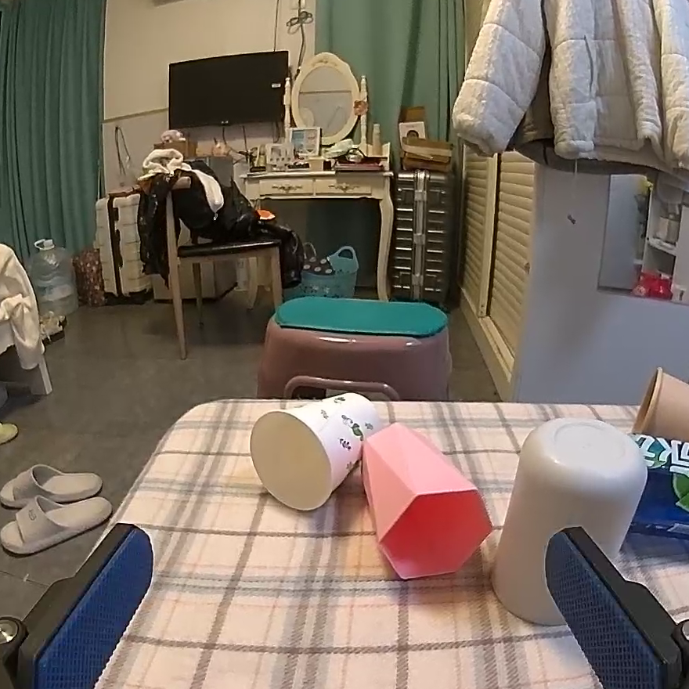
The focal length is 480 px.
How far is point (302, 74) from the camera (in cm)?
224.2
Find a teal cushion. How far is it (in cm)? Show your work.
Location: (362, 316)
Edge pixels: (276, 311), (446, 321)
Span in the image = sqrt((446 - 276)^2 + (321 - 311)^2) = 170 px
Actual span ≈ 30.9 cm
Depth = focal length * actual span / span in the image = 480 * 30.9 / 170 = 87.2 cm
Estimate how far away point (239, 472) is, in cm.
36.7
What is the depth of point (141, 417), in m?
1.473
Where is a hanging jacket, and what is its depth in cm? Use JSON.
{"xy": [586, 37], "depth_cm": 73.6}
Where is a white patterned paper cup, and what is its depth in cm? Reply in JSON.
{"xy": [312, 456], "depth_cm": 30.7}
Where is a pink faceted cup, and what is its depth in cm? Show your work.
Location: (417, 511)
Edge pixels: (370, 511), (474, 486)
Span in the image = sqrt((474 - 370)^2 + (511 - 486)^2) = 107 px
Actual span ≈ 6.1 cm
Depth = focal length * actual span / span in the image = 480 * 6.1 / 107 = 27.4 cm
